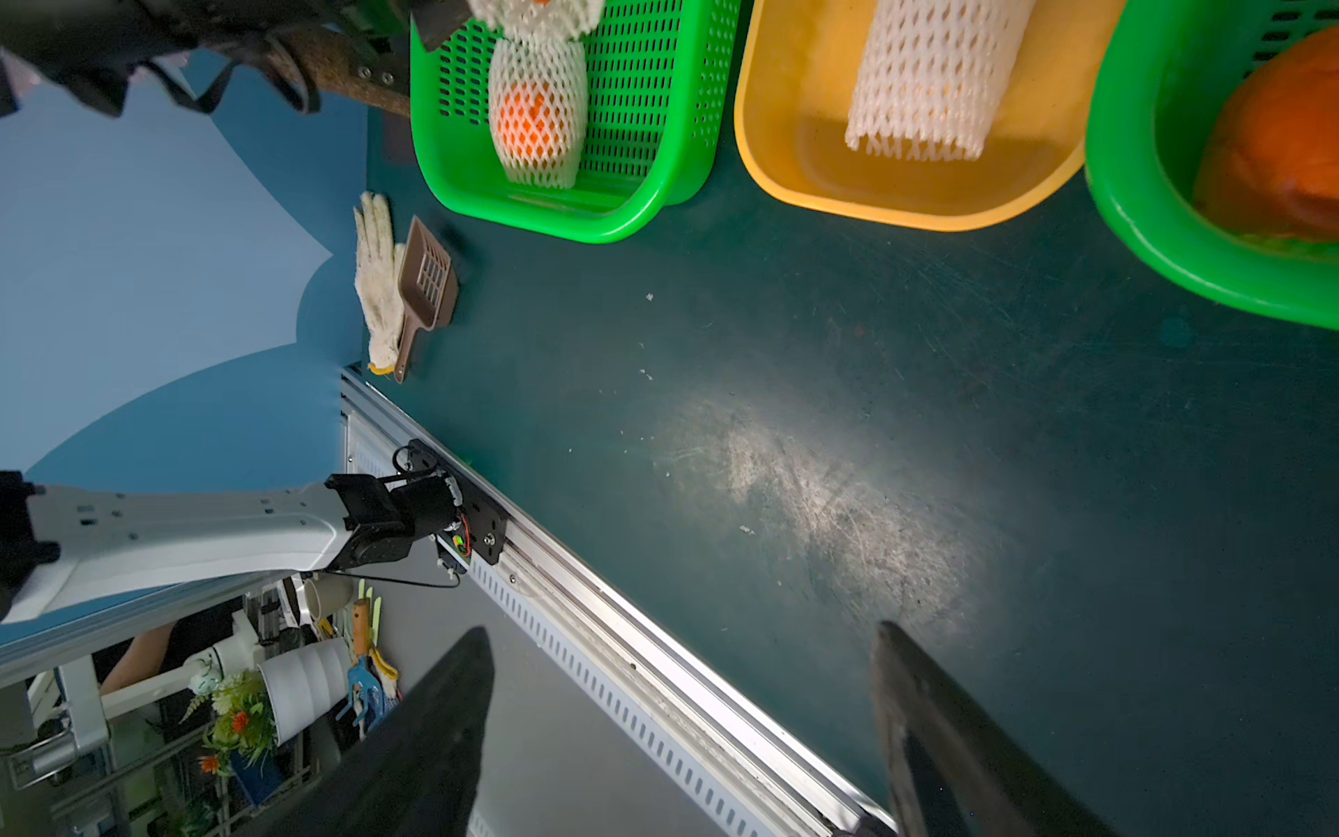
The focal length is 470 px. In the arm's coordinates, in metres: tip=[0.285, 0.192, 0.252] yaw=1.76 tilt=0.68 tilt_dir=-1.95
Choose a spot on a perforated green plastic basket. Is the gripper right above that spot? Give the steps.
Perforated green plastic basket: pixel (676, 100)
Spot straight below the gripper: (893, 440)
Gap right in the picture ≈ -0.095 m
Gap up in the picture ≈ 0.173 m
Picture right, in the arm's axes = (cos(yaw), sin(yaw)) = (cos(1.76), sin(1.76)) = (-0.188, 0.982)
Picture up, in the arm's axes = (-sin(yaw), cos(yaw)) = (-0.982, -0.188)
Move = gap right * picture right + gap up * picture up = -0.095 * (-0.188, 0.982) + 0.173 * (-0.982, -0.188) = (-0.152, -0.126) m
Goal = tip + move = (0.285, 0.192) + (-0.152, -0.126) = (0.133, 0.066) m
Length of the move = sqrt((-0.152)^2 + (-0.126)^2) = 0.197 m
Lined up (within 0.02 m)? 0.197 >= 0.02, so no
